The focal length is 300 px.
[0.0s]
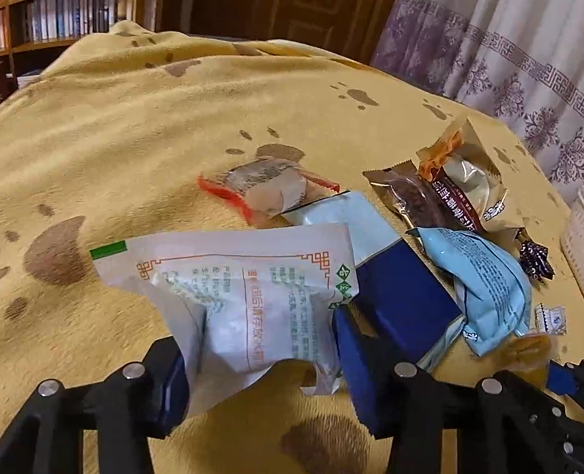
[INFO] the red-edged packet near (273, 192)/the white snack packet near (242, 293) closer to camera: the white snack packet
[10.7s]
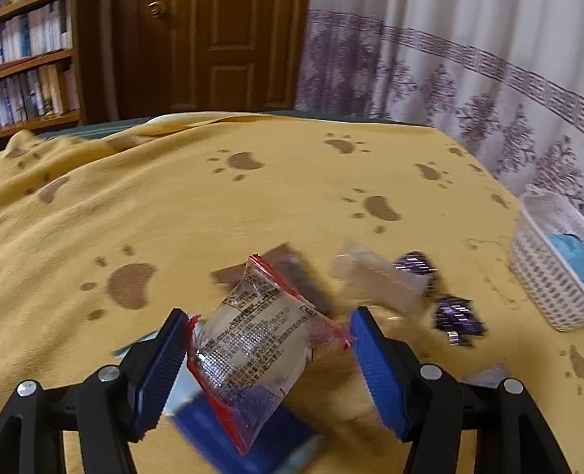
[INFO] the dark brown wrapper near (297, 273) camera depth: 22.0 cm
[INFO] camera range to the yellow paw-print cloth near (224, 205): 28.5 cm
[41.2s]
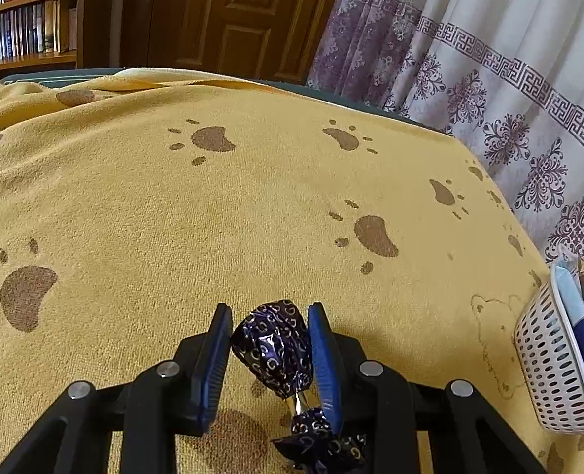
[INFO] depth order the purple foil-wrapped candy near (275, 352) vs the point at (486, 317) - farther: the point at (486, 317)
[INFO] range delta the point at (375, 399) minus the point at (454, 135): -55.8 cm
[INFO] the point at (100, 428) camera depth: 5.6 cm
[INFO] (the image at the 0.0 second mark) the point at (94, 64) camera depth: 21.6 cm
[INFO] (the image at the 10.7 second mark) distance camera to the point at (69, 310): 17.1 cm
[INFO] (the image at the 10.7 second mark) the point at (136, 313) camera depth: 18.6 cm
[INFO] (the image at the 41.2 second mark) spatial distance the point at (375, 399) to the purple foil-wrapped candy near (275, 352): 5.2 cm
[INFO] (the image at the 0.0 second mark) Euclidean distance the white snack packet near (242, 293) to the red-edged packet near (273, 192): 7.2 cm
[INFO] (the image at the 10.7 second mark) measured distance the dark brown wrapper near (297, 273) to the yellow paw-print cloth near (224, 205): 11.0 cm
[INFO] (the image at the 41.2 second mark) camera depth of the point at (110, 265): 15.7 cm
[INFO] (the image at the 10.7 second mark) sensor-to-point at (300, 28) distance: 106.6 cm
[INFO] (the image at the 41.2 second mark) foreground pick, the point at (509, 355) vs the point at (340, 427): the point at (340, 427)
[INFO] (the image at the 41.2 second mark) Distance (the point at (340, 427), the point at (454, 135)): 73.4 cm
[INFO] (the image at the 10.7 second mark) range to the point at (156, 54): 100.3 cm
